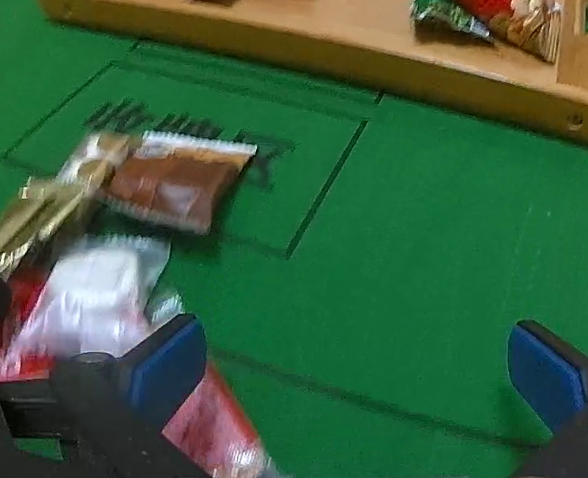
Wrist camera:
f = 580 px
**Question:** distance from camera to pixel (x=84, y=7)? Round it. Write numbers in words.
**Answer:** fourteen inches

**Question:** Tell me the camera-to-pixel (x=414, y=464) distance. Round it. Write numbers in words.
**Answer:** seven inches

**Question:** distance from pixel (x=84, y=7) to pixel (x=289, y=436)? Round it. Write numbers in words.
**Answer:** twelve inches

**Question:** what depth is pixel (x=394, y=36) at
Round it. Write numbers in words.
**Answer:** thirteen inches

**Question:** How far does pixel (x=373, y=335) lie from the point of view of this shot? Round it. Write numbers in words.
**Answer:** eight inches

